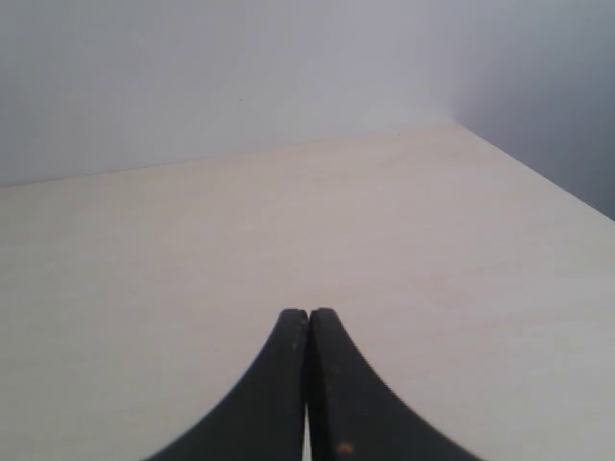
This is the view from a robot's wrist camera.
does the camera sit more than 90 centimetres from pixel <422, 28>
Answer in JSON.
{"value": false}

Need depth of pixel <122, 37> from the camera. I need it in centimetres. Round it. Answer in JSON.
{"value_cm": 56}

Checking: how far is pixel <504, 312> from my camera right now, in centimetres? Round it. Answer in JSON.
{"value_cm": 38}

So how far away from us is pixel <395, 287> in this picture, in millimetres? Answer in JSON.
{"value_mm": 414}

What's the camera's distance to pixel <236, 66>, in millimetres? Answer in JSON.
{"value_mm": 605}

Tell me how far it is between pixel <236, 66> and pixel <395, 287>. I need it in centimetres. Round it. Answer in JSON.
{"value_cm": 36}

